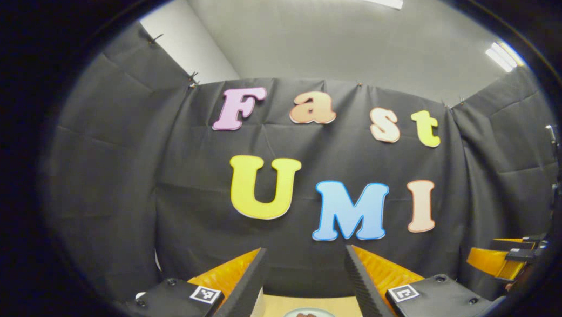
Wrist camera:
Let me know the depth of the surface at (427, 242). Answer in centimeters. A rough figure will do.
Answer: 50 centimeters
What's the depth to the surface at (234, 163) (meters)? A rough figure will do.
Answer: 0.88 meters
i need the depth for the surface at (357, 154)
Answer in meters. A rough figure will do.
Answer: 0.80 meters
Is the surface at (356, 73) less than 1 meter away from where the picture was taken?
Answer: No
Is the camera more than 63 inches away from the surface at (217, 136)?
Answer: No
